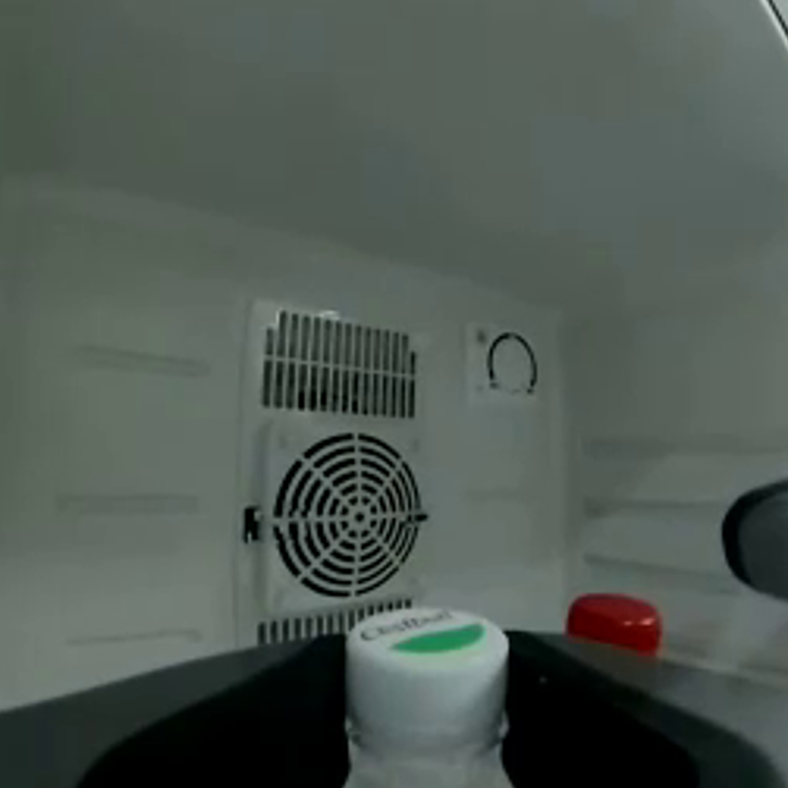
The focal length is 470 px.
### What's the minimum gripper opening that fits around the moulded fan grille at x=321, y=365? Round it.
5 cm

